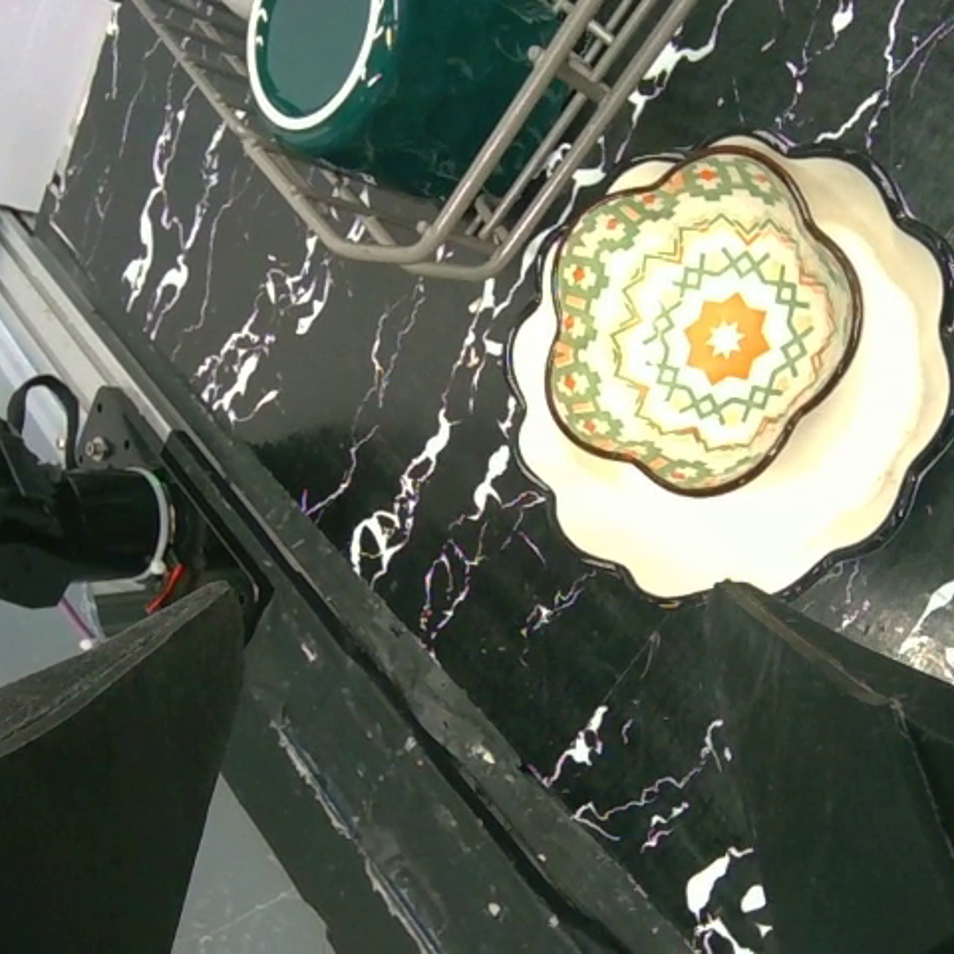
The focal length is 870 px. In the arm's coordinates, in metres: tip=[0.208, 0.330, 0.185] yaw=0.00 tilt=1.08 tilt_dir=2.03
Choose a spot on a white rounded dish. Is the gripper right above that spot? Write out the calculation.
White rounded dish: at (764, 535)
Spot straight below the gripper: (784, 553)
Offset right in the image: about 0.011 m (measured in the arm's xy plane; from this camera angle, the point appears left of the landing spot)
Offset up in the image: about 0.006 m
Image right, in the arm's axes = (cos(yaw), sin(yaw)) = (cos(0.00), sin(0.00)) = (1.000, 0.000)
Image up, in the arm's axes = (-sin(yaw), cos(yaw)) = (0.000, 1.000)
Move = offset right * image right + offset up * image up = 0.011 * (1.000, 0.000) + 0.006 * (0.000, 1.000) = (0.011, 0.006) m
New position = tip + move = (0.208, 0.330) + (0.011, 0.006) = (0.219, 0.336) m
Length of the move = sqrt(0.011^2 + 0.006^2) = 0.013 m
Lined up (within 0.02 m)? 0.013 < 0.02, so yes
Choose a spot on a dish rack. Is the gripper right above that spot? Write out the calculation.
Dish rack: at (601, 50)
Spot straight below the gripper: (784, 553)
Offset right in the image: about -0.062 m
Offset up in the image: about 0.187 m
Image right, in the arm's axes = (cos(yaw), sin(yaw)) = (cos(0.00), sin(0.00)) = (1.000, 0.000)
Image up, in the arm's axes = (-sin(yaw), cos(yaw)) = (0.000, 1.000)
Move = offset right * image right + offset up * image up = -0.062 * (1.000, 0.000) + 0.187 * (0.000, 1.000) = (-0.062, 0.187) m
New position = tip + move = (0.208, 0.330) + (-0.062, 0.187) = (0.146, 0.517) m
Length of the move = sqrt((-0.062)^2 + 0.187^2) = 0.197 m
Lined up (within 0.02 m)? 0.197 >= 0.02, so no
